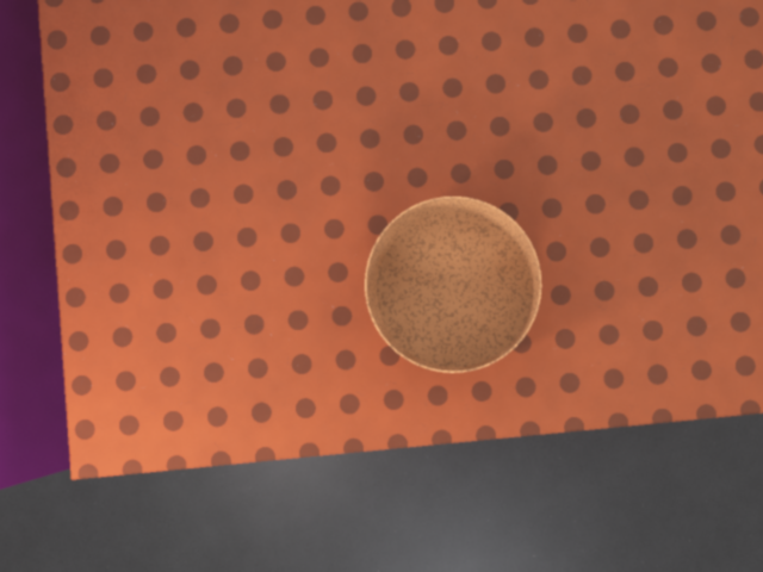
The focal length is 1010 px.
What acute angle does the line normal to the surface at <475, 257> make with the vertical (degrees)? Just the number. 0
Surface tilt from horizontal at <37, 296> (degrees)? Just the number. 90
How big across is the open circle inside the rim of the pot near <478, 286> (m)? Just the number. 0.162
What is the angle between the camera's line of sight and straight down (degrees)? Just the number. 6
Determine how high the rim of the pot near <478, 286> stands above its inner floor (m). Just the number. 0.081
